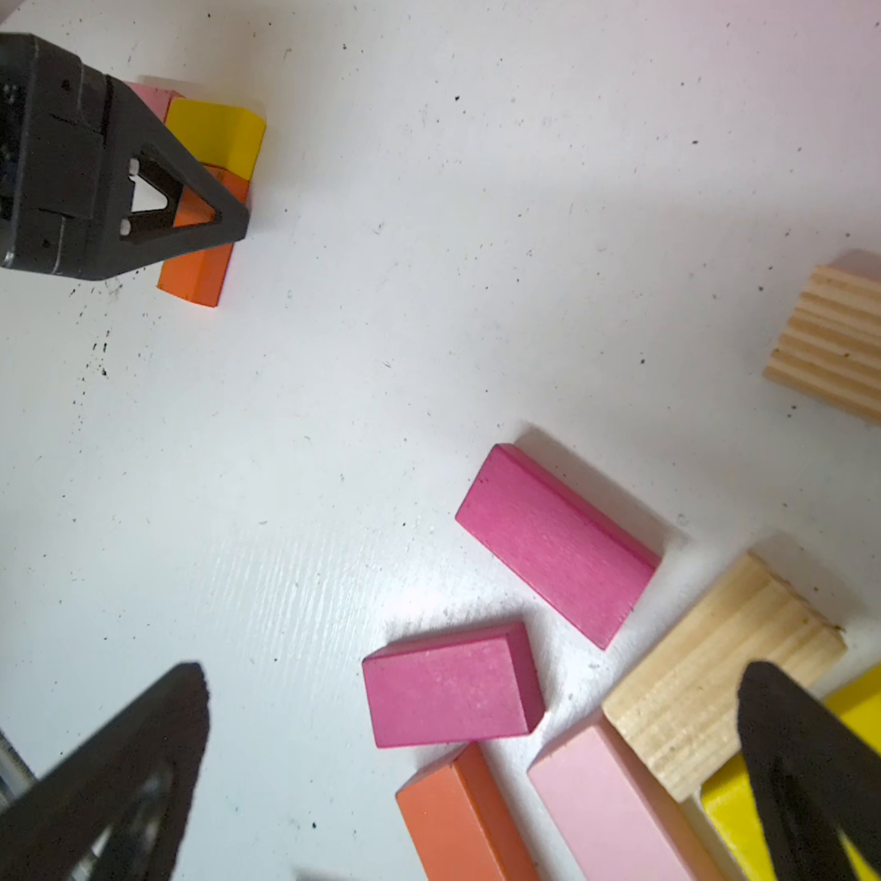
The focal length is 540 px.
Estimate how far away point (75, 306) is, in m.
0.321
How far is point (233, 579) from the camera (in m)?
0.241
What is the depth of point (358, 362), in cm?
22.2
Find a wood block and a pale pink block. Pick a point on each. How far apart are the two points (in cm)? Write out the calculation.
Wood block: pixel (669, 706), depth ≈ 14.8 cm
Pale pink block: pixel (622, 823), depth ≈ 15.0 cm
Offset across the image ≈ 3.4 cm
Depth offset = 15.0 - 14.8 = 0.2 cm
Straight-line distance = √(offset across the image² + depth offset²) = √(3.4² + 0.2²) = 3.4 cm
